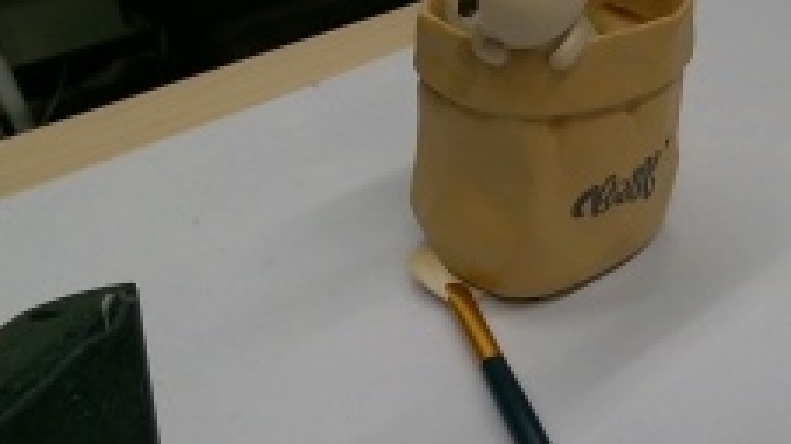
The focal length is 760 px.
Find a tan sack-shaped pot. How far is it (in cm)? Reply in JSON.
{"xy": [547, 145], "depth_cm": 19.6}
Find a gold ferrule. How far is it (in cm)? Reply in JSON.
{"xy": [460, 298], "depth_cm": 22.4}
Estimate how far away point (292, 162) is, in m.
0.30
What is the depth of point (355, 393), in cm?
20.6
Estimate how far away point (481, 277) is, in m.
0.23
